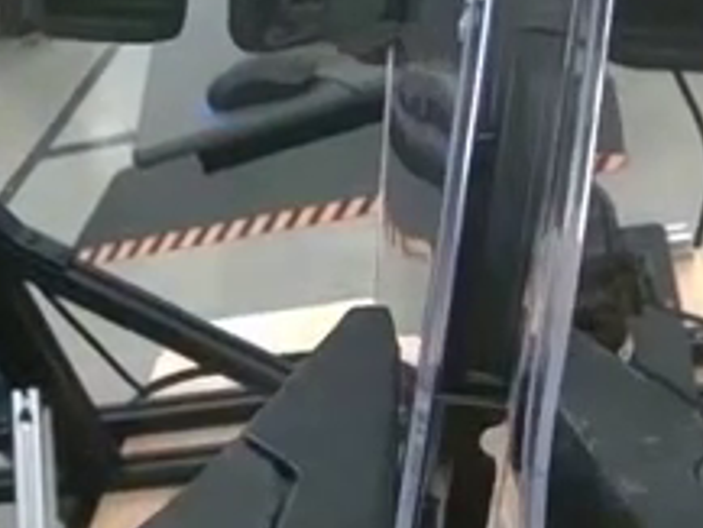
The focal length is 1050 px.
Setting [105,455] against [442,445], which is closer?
[442,445]

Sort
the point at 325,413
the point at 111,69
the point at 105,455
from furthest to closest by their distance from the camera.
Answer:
the point at 111,69 → the point at 105,455 → the point at 325,413

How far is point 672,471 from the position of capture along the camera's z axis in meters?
0.072

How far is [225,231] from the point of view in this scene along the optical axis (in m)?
2.639

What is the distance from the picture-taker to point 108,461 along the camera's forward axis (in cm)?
77.4

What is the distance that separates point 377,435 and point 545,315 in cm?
2.1

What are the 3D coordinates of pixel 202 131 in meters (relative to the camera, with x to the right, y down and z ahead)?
(-0.154, -0.138, 1.075)

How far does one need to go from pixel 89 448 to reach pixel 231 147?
407 mm

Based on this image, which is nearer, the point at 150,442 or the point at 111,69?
the point at 150,442

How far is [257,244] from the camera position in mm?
2555

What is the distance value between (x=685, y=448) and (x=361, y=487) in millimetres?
24

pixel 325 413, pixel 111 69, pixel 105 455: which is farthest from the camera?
pixel 111 69

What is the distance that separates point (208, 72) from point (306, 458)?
1.114 m

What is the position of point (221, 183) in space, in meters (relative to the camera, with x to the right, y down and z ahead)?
(-0.353, -0.223, 2.849)

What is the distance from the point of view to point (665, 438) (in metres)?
0.076

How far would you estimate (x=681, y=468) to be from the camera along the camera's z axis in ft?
0.235

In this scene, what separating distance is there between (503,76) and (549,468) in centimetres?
3.2

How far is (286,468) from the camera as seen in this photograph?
7.2 cm

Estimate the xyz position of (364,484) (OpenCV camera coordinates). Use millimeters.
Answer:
(1, 14, 69)

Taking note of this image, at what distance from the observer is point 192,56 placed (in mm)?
1198

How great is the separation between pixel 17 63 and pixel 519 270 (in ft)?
14.425

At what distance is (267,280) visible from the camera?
7.919 feet

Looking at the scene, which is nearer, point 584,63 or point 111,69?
point 584,63
